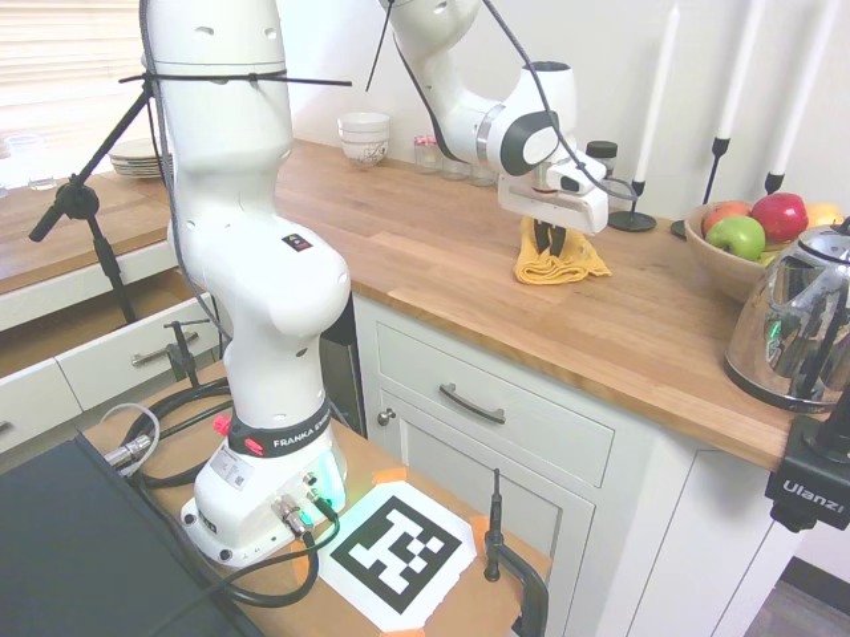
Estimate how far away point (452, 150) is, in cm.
78.5
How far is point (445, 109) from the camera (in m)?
0.752
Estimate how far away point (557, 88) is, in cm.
71.8
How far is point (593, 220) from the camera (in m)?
0.812
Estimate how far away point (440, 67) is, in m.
0.701
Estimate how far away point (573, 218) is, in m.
0.841
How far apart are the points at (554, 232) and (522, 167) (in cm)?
20.3
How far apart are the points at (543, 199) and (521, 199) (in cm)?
4.6
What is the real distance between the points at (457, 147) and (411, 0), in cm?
25.6
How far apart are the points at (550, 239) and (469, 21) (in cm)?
42.7
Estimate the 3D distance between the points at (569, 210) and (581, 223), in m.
0.029
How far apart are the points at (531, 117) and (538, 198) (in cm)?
19.1
